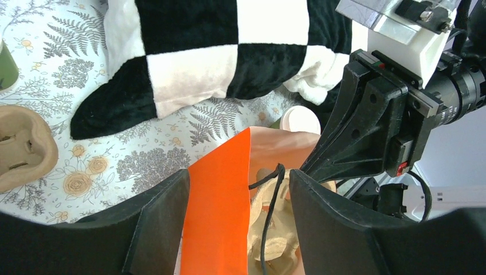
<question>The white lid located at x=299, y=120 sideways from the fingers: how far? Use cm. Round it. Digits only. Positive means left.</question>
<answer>-11</answer>
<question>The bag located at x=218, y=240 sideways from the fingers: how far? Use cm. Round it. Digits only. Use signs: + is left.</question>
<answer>3</answer>
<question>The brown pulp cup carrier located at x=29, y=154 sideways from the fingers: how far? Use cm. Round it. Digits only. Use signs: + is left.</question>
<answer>32</answer>
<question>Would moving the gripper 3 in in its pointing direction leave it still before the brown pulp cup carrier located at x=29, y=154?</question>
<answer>yes</answer>
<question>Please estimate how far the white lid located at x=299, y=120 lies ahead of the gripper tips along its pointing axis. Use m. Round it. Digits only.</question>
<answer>0.25</answer>
